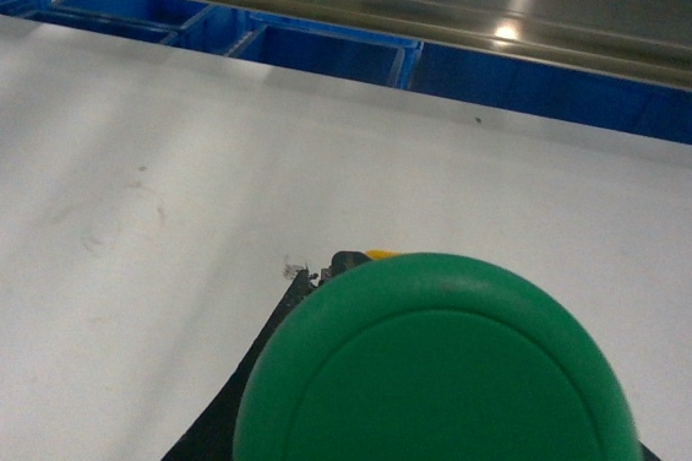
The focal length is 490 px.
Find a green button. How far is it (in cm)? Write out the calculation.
Pixel: (436, 375)
Edge pixels: (259, 356), (604, 356)
Apparent size = 604 - 259 = 345 px
Actual size ≈ 4.8 cm
Depth = focal length · actual size / apparent size = 490 · 4.8 / 345 = 6.8 cm
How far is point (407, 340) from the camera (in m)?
0.065
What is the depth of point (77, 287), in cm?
31.9
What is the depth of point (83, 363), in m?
0.284
